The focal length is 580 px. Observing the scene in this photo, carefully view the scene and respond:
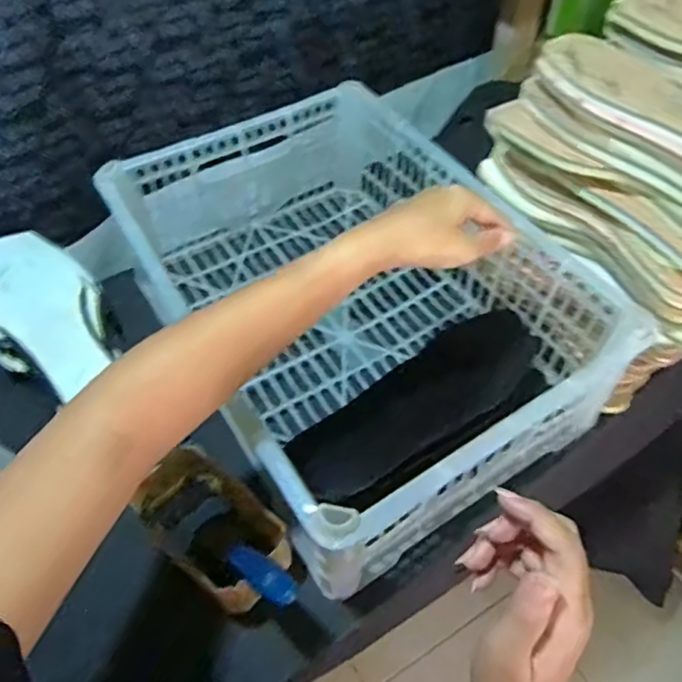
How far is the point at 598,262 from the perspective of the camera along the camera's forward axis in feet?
1.707

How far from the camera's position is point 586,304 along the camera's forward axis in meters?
0.498

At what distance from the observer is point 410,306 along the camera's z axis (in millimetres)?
649

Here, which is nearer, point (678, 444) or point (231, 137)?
point (231, 137)

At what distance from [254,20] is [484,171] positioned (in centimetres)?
40.7

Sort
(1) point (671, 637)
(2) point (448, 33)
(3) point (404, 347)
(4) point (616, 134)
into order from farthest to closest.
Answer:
(1) point (671, 637) → (2) point (448, 33) → (3) point (404, 347) → (4) point (616, 134)

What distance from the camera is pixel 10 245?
603mm

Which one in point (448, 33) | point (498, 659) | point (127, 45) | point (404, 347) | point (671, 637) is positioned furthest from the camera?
point (671, 637)

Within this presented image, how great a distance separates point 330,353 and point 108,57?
44.4cm

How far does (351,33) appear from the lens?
86.8 cm

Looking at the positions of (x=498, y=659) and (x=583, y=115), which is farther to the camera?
(x=583, y=115)

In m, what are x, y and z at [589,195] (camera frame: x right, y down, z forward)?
(0.213, -0.125, 0.493)

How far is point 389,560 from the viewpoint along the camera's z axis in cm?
48.2

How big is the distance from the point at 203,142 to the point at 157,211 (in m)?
0.087

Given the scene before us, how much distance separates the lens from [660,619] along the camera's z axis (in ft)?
3.846

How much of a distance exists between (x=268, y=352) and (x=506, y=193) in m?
0.326

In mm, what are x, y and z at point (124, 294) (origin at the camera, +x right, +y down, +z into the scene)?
(-250, -54, 666)

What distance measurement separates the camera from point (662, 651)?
116.3 centimetres

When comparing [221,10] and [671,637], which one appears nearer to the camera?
[221,10]

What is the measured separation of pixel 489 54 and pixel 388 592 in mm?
926

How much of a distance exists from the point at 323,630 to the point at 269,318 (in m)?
0.251

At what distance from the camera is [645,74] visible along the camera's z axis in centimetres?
45.6

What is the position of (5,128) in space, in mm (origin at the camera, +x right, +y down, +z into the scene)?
(-378, -239, 649)
